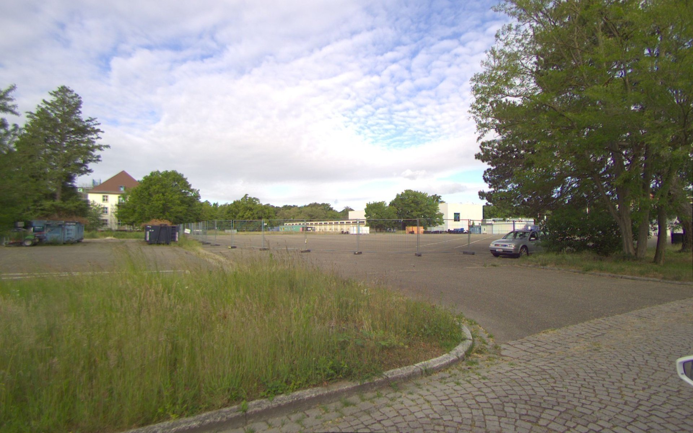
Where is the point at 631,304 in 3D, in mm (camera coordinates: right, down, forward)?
(5886, 1698, 7397)

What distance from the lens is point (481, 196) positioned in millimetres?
23507

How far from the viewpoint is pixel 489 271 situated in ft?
39.6

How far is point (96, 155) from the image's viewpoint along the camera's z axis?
76.3 m

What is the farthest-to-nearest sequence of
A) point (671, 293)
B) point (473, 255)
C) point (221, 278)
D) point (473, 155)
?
point (473, 155), point (473, 255), point (671, 293), point (221, 278)

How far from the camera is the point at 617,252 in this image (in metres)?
14.3

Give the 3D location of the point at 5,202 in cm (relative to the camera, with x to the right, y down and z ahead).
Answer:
(-2388, -110, 2471)

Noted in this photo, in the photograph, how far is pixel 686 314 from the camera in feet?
21.3

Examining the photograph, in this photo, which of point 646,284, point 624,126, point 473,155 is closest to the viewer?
point 646,284

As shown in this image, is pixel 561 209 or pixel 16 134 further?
pixel 16 134

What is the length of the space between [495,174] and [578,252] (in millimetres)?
10864

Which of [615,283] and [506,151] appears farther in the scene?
[506,151]

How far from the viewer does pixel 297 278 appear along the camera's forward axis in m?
7.52

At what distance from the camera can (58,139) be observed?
7318 cm

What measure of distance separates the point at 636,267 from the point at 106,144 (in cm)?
9203

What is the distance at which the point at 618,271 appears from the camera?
39.2 feet

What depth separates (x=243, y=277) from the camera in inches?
247

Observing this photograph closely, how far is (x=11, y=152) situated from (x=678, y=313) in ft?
107

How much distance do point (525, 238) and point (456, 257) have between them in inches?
166

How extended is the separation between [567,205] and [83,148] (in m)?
85.3

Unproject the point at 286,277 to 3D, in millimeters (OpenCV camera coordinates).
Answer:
(-1204, 1076, 6789)

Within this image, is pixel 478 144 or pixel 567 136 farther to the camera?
pixel 478 144

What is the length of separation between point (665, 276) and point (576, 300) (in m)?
5.81
